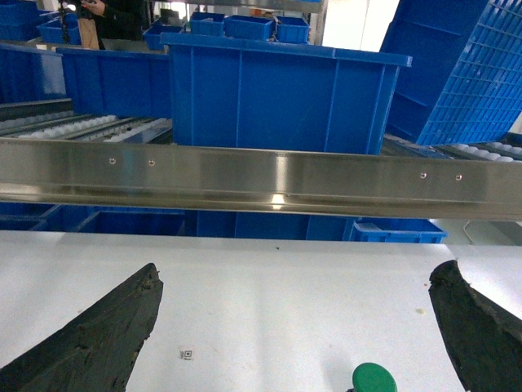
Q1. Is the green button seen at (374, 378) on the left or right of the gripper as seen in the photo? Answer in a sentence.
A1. It's right for the green button seen at (374, 378).

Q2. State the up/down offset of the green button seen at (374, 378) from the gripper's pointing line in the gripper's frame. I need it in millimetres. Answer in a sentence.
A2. Nudge it 222mm down.

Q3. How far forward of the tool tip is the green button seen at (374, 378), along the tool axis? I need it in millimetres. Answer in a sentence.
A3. That'd be 100mm.

